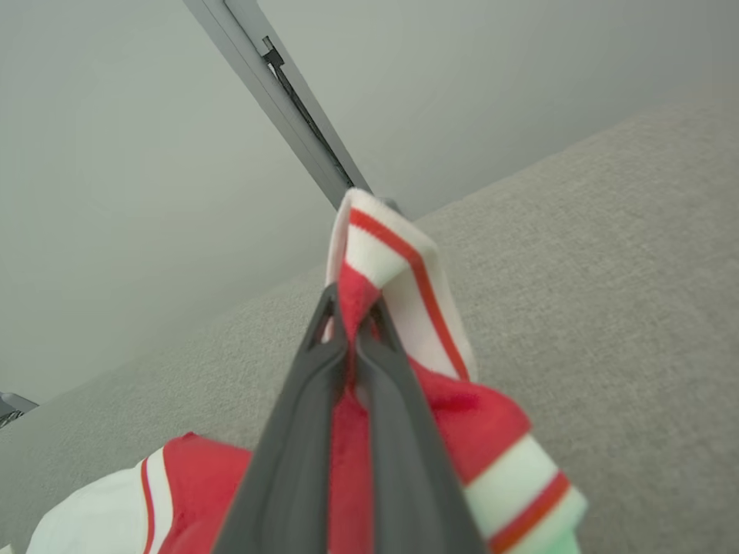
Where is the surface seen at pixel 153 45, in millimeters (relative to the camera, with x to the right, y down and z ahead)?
(-257, -276, 426)

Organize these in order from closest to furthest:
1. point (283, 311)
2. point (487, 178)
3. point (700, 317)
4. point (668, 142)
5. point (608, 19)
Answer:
point (700, 317)
point (668, 142)
point (283, 311)
point (608, 19)
point (487, 178)

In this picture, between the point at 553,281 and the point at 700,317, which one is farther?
the point at 553,281

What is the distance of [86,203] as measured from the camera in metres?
0.553

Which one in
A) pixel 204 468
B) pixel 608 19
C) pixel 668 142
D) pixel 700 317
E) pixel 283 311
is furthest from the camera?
pixel 608 19

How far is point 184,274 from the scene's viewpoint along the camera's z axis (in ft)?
2.162

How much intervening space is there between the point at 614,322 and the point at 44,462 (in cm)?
46.5

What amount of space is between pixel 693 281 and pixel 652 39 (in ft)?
1.510

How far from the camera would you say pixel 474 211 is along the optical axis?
281 millimetres

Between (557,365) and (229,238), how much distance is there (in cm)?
56.0

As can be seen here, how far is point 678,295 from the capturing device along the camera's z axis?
16.1 centimetres

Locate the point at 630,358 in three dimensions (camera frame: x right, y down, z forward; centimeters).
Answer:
(10.5, 3.3, 15.3)

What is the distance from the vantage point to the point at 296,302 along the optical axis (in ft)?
1.014

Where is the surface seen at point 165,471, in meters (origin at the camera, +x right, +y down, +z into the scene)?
(-0.112, 0.107, 0.200)

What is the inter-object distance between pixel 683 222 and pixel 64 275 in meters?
0.841

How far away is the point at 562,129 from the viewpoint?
52.7cm

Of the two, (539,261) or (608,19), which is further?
(608,19)

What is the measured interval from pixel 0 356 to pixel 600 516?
3.706ft

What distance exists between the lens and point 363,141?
1.715 feet

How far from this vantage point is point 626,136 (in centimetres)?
25.4

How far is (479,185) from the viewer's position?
1.909ft

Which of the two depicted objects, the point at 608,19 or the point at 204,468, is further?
the point at 608,19

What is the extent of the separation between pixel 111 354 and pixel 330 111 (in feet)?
2.356
